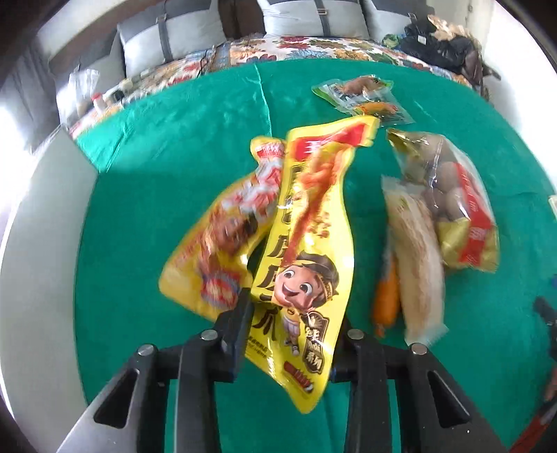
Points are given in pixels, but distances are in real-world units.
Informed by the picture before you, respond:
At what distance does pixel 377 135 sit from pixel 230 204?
176mm

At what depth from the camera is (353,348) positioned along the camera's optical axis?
7.2 cm

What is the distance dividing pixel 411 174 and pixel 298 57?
2.121ft

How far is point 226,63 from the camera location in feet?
1.703

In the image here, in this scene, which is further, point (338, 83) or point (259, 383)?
point (338, 83)

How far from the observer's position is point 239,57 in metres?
0.533

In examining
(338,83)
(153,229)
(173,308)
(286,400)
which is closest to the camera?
(286,400)

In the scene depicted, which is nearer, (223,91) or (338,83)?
(338,83)

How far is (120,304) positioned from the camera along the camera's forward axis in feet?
0.447

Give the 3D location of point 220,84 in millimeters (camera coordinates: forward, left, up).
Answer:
(281, 102, 261)

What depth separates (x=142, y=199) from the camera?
0.182 metres

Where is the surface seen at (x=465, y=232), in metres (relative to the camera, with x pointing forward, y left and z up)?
(0.098, -0.116, 0.004)

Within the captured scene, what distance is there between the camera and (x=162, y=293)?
5.51 inches

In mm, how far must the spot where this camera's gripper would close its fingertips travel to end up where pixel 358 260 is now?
58

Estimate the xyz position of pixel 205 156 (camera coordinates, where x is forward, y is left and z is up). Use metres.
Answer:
(0.197, 0.076, 0.084)

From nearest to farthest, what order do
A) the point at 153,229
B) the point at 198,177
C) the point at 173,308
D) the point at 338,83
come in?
the point at 173,308, the point at 153,229, the point at 198,177, the point at 338,83

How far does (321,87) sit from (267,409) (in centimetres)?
34.6

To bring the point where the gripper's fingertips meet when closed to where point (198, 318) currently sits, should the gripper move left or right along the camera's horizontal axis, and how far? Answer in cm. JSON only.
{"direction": "left", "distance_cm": 5.6}

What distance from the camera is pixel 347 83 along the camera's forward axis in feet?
0.745

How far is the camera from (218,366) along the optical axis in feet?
0.213

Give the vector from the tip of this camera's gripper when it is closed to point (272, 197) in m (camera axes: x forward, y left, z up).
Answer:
(0.014, 0.006, 0.064)

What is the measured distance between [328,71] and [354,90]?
116mm

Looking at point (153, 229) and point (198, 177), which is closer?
point (153, 229)

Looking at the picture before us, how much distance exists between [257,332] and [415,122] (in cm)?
29.9

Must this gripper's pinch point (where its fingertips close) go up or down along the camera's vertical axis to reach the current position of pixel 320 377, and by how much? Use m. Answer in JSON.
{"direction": "down", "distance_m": 0.020}

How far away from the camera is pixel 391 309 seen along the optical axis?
0.113 metres

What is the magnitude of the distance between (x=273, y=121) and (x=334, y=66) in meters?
0.240
